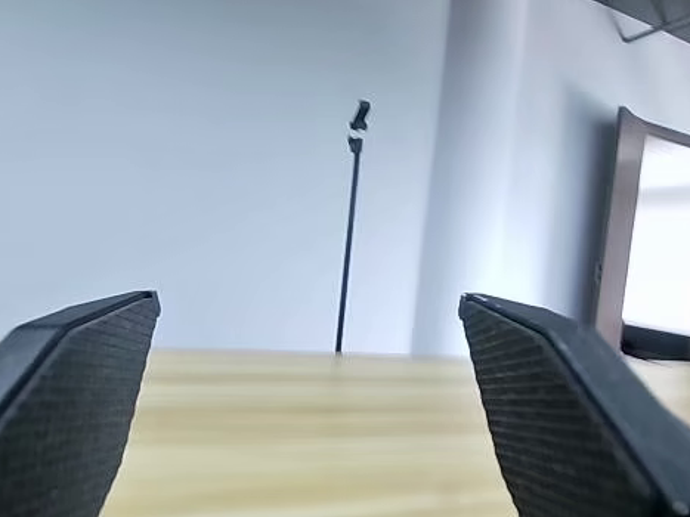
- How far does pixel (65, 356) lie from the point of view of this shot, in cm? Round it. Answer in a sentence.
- Pixel (65, 356) has a depth from the camera of 6 centimetres.
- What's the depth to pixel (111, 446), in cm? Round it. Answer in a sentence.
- The distance from the camera to pixel (111, 446) is 8 centimetres.
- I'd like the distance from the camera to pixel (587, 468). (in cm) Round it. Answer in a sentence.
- Seen from the camera, pixel (587, 468) lies at a depth of 6 centimetres.
